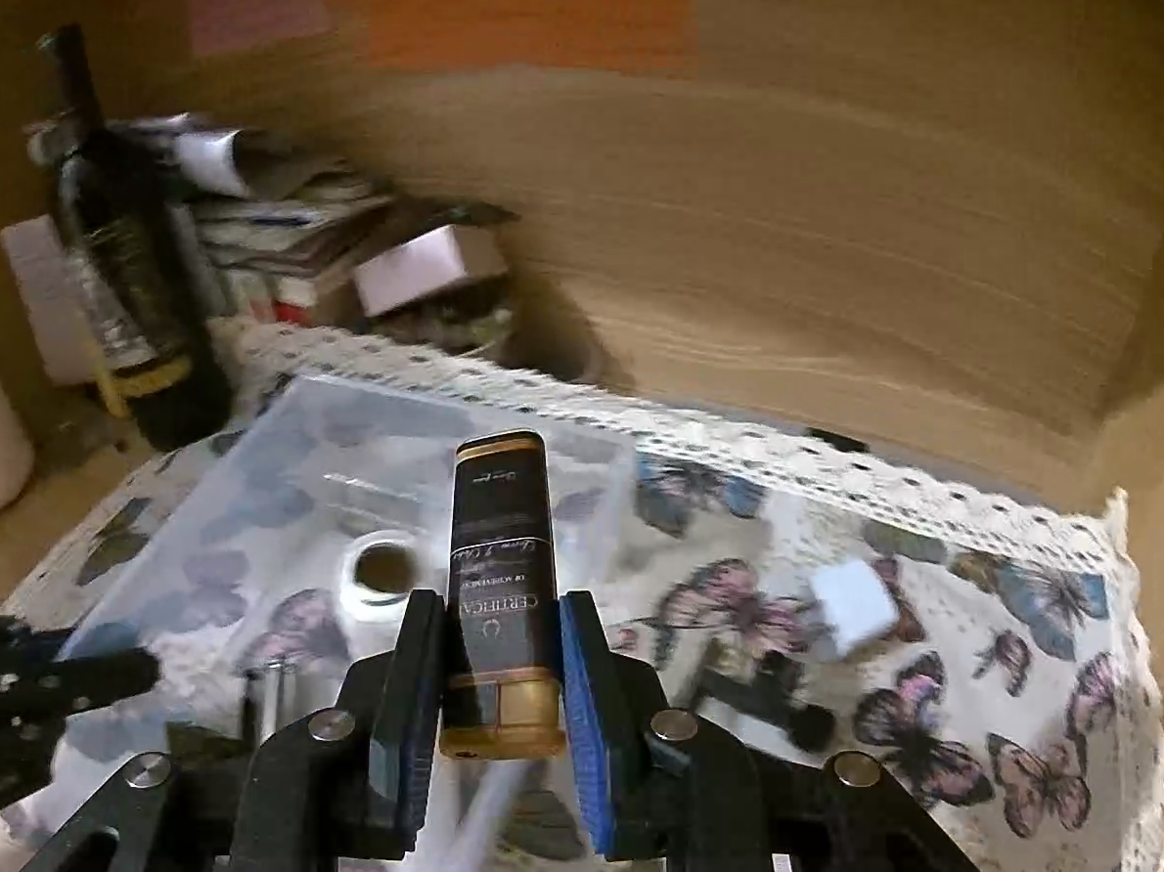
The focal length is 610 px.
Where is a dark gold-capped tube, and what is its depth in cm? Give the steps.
Location: (502, 581)
Opposite edges: (447, 595), (558, 595)
Size in the image = 558 - 447 = 111 px
Real size: about 2.2 cm
Distance from the camera = focal length * real size / size in the image = 610 * 2.2 / 111 = 12.1 cm
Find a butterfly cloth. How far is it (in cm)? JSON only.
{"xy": [952, 698], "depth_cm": 20.3}
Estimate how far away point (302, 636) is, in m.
0.26
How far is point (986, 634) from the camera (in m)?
0.22
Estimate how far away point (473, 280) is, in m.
0.36
